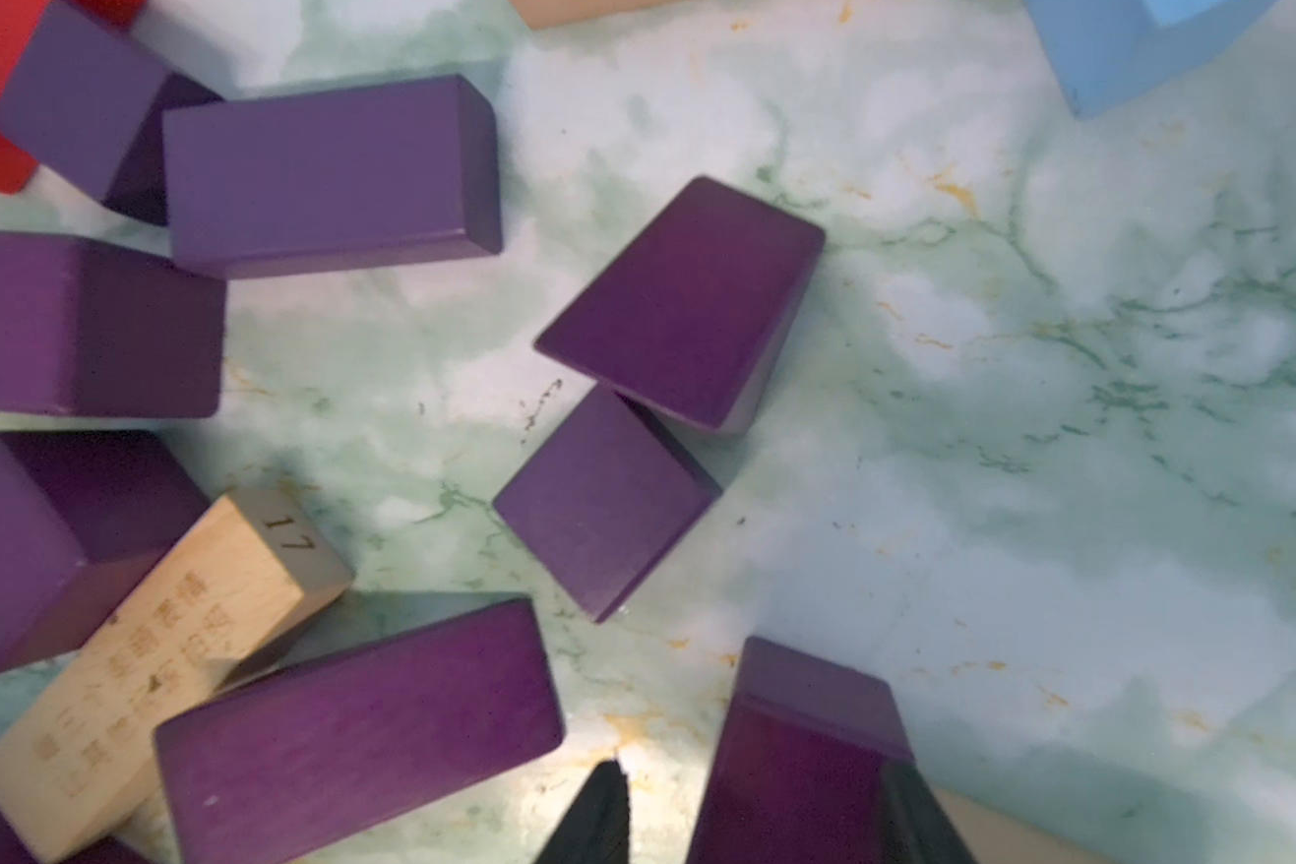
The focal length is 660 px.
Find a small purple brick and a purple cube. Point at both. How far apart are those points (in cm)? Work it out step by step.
Small purple brick: pixel (379, 727), depth ≈ 12.2 cm
Purple cube: pixel (58, 515), depth ≈ 11.5 cm
Gap across the image ≈ 6.4 cm
Depth gap = 12.2 - 11.5 = 0.7 cm
Distance = √(gap across the image² + depth gap²) = √(6.4² + 0.7²) = 6.4 cm
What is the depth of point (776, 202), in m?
0.133
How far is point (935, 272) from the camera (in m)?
0.131
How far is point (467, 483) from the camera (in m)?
0.137
